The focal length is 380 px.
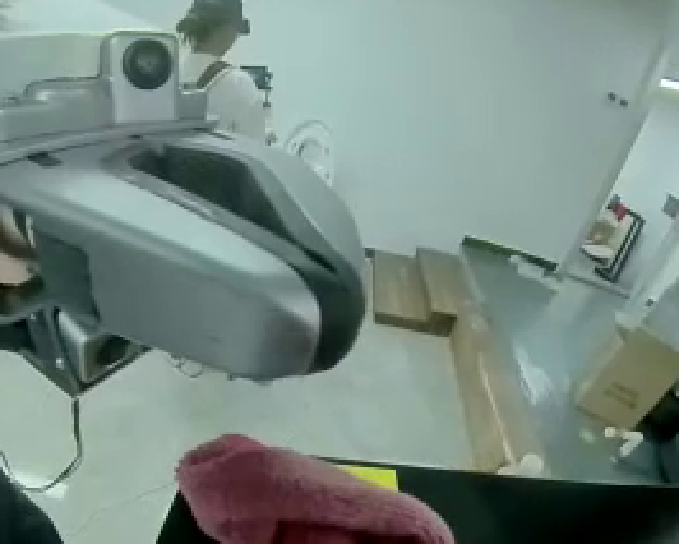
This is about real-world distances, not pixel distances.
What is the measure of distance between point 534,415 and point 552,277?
2.00m

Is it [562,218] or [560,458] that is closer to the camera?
[560,458]

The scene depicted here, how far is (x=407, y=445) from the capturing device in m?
1.73

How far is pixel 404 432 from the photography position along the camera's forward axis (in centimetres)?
179.6

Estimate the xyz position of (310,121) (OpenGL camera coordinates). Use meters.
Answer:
(-0.212, 1.116, -2.943)

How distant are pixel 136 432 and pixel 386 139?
8.566 feet

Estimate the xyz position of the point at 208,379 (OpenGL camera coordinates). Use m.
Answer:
(-0.694, -0.530, -1.905)

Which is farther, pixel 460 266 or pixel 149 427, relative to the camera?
pixel 460 266

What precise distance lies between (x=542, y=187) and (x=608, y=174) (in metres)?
0.61

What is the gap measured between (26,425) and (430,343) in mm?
2364

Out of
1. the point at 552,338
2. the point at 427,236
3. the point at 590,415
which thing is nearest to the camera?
the point at 590,415

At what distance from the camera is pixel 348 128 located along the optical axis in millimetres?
3024

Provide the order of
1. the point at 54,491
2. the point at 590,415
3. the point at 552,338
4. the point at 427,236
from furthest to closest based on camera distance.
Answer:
the point at 427,236 > the point at 552,338 > the point at 590,415 > the point at 54,491

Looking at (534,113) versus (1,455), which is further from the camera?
(534,113)

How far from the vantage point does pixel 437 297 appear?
8.834ft

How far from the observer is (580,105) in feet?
9.17

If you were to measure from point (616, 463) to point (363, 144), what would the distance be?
2.69m

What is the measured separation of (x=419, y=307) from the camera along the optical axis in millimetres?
2701

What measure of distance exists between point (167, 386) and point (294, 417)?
0.68 meters

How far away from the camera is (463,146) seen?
3.03m

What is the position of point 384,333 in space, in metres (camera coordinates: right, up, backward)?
(0.292, -0.390, -2.502)

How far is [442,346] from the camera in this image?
2.48 meters

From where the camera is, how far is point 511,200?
3.18m
